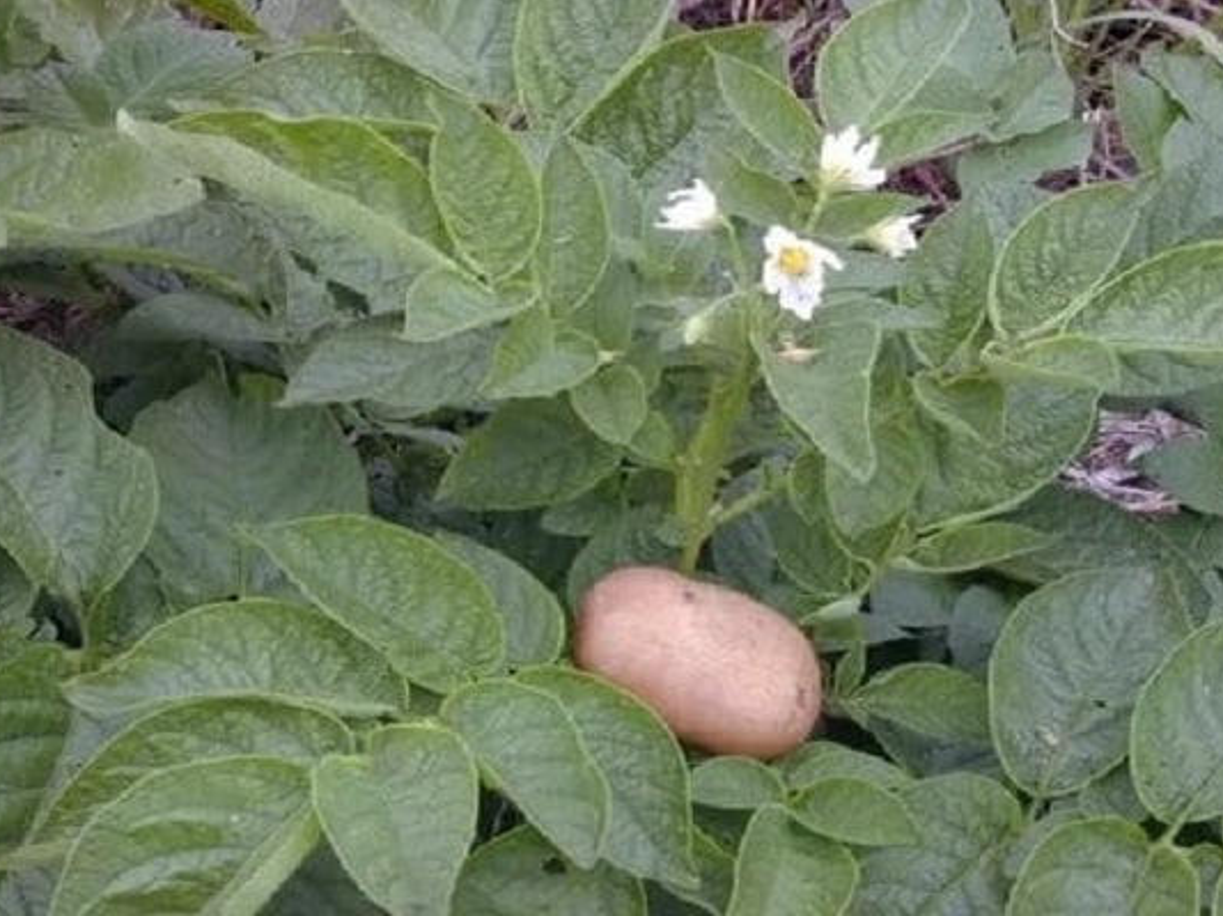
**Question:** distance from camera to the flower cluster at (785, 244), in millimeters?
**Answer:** Looks like 1264 millimeters.

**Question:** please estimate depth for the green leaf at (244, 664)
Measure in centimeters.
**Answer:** The depth is 126 centimeters.

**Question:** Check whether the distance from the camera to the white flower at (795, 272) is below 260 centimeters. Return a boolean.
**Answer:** True

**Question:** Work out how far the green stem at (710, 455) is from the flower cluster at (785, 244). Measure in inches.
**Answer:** Best guess: 4 inches.

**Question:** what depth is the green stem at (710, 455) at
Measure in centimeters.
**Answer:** The depth is 134 centimeters.

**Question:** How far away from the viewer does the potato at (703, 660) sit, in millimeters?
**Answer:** 1314 millimeters, roughly.

